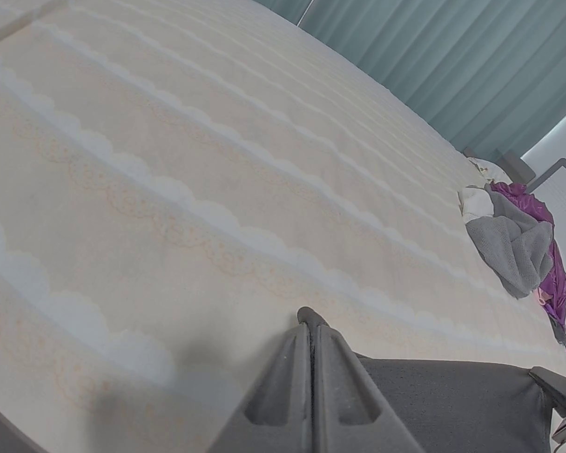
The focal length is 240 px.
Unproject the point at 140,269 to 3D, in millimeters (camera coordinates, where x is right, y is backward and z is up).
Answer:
(-61, -97, -19)

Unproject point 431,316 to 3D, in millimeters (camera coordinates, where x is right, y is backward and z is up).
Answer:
(116, -165, -74)

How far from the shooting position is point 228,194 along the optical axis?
144 millimetres

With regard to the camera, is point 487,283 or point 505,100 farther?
point 505,100

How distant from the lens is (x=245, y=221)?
0.456 ft

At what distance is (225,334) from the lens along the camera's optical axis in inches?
3.88

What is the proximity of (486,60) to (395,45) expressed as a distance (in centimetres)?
55.3

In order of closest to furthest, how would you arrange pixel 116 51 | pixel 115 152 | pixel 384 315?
pixel 115 152
pixel 384 315
pixel 116 51

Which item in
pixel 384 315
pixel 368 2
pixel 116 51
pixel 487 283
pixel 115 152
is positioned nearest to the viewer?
pixel 115 152

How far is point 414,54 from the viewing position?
1015 mm

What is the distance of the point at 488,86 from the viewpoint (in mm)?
964

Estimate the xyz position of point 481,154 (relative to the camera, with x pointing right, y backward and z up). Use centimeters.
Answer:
(133.6, -125.9, 47.8)

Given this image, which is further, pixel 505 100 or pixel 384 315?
pixel 505 100

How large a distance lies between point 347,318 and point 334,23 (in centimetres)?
148.6

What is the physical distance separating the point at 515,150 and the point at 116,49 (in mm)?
2033

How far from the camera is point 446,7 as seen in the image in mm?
775

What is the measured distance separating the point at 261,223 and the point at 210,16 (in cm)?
46.6

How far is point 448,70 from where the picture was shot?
1.003m

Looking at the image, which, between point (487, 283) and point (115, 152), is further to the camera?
point (487, 283)

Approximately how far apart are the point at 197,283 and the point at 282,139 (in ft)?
0.495

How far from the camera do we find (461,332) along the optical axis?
17.1 cm

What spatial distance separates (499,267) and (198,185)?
16.12 inches

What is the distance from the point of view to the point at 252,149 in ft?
0.590
